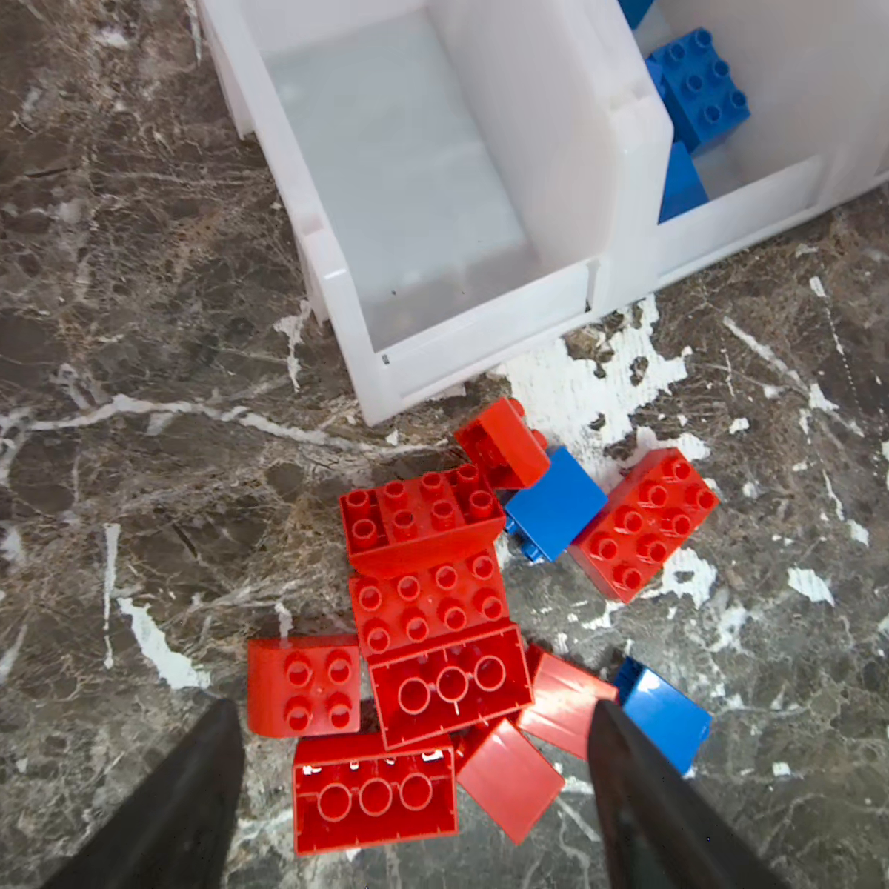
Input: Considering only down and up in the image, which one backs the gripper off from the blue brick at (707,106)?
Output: Down
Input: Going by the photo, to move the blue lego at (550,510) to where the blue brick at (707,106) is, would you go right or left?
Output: Right
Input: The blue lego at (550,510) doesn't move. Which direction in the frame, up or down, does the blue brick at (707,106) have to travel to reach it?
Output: Down
